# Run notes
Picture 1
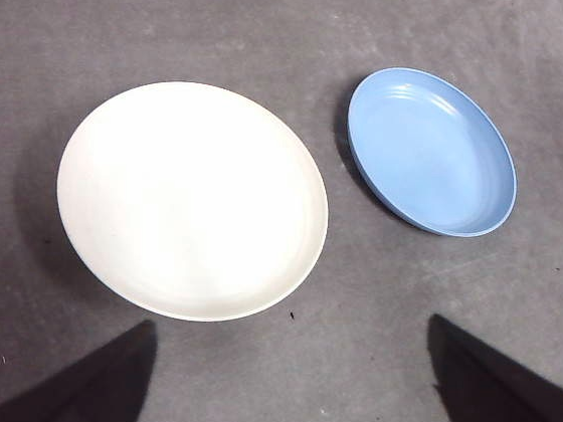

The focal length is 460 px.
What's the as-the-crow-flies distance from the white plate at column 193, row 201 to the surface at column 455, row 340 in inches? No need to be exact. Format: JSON {"value_in": 12}
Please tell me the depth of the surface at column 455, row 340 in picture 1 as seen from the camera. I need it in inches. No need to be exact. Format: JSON {"value_in": 4}
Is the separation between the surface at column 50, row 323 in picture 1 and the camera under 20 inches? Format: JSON {"value": true}
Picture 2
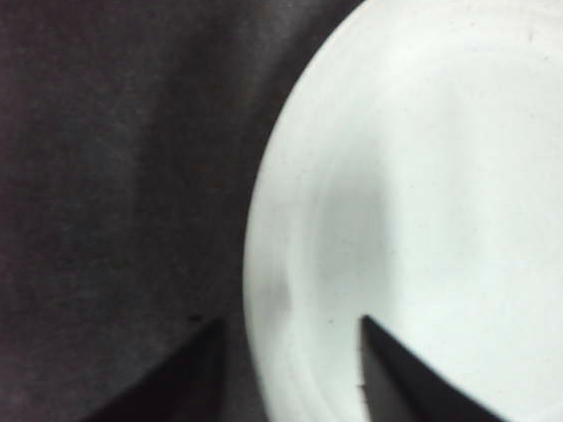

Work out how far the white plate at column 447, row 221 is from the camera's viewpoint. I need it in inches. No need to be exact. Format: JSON {"value_in": 6}
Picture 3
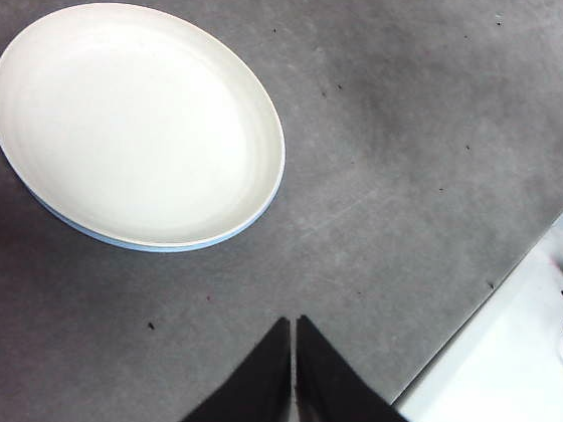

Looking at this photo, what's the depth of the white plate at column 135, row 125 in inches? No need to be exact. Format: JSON {"value_in": 14}
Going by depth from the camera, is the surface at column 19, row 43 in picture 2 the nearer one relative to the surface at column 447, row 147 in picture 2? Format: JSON {"value": true}
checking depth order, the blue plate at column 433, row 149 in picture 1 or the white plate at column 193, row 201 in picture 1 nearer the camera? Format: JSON {"value": "white plate"}
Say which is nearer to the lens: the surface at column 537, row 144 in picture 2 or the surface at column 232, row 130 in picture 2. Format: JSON {"value": "surface at column 232, row 130 in picture 2"}
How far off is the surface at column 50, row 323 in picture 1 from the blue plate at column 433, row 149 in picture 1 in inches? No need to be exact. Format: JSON {"value_in": 16}
